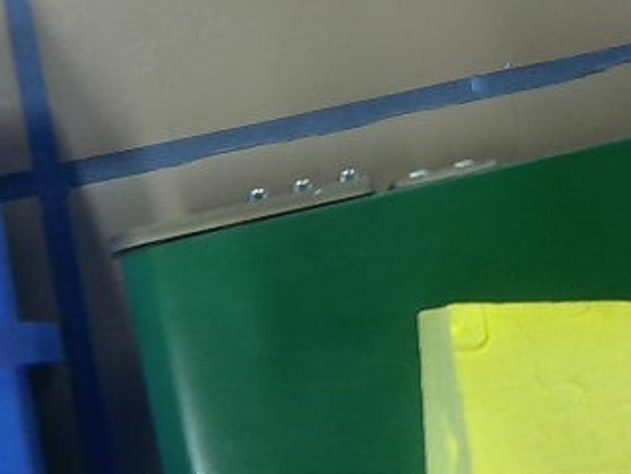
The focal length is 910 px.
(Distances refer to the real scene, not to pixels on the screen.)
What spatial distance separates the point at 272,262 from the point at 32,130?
13.1 centimetres

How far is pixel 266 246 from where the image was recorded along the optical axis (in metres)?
0.269

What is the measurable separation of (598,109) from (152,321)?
7.43 inches

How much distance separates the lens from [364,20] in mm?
349

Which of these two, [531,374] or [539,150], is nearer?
[531,374]

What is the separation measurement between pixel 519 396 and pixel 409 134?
15.7 centimetres

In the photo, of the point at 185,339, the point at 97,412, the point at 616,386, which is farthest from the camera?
the point at 97,412

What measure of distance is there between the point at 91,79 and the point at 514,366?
0.695ft

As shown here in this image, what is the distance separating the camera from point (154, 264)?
0.269m

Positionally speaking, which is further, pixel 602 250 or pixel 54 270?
pixel 54 270

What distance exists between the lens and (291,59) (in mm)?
348

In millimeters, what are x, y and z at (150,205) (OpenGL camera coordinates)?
(-62, 12, -343)

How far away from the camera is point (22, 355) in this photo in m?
0.289

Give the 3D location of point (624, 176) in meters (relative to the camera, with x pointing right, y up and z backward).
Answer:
(0.094, 0.018, -0.271)

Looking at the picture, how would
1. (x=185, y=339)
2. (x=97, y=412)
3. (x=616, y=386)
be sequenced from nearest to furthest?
(x=616, y=386), (x=185, y=339), (x=97, y=412)

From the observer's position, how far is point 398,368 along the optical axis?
0.266 meters

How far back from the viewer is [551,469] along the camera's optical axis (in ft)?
0.671

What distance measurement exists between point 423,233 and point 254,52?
119 millimetres

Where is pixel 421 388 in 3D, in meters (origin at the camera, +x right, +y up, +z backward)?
(0.031, -0.043, -0.264)

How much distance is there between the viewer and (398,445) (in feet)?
0.868

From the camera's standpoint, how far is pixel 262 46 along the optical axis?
0.348m

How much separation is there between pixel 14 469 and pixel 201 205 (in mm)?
112

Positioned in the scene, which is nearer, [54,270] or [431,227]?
[431,227]
